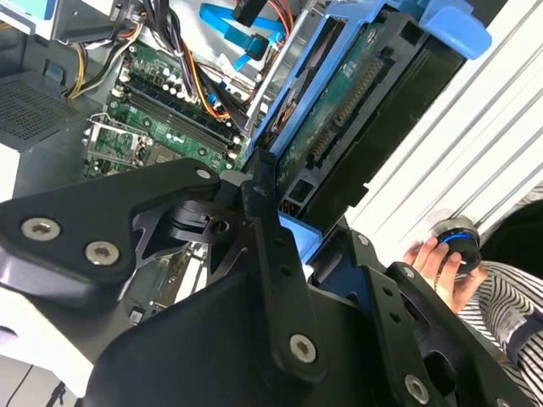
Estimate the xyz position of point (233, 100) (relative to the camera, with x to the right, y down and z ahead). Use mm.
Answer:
(-37, -103, 344)

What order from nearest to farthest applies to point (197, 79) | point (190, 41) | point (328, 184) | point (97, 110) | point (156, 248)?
point (156, 248) → point (328, 184) → point (197, 79) → point (190, 41) → point (97, 110)

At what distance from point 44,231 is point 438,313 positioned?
0.109m

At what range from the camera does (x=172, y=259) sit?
49.1cm

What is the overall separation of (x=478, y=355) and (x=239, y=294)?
69 mm

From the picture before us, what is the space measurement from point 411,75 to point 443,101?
1.136ft

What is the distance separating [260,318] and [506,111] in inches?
18.03

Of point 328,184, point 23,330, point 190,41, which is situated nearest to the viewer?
point 23,330

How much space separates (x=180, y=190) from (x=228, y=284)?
0.109ft

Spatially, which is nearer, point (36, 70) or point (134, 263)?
point (134, 263)

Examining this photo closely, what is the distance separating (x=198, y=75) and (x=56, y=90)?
187mm

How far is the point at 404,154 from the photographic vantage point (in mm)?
438

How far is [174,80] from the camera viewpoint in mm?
381

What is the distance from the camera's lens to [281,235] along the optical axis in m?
0.097

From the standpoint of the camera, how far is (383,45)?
105mm

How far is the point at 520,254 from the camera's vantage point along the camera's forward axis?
2.115 feet

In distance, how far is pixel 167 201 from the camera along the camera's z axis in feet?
0.310

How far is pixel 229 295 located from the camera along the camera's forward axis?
3.12 inches

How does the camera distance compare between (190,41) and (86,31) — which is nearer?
(86,31)

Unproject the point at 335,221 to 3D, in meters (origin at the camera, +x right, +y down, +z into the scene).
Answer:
(0.026, 0.008, 0.133)

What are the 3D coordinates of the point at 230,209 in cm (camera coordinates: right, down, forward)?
(-1.3, 0.3, 11.3)

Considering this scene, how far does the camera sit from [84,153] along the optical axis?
434 mm

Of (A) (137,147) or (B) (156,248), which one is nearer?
(B) (156,248)
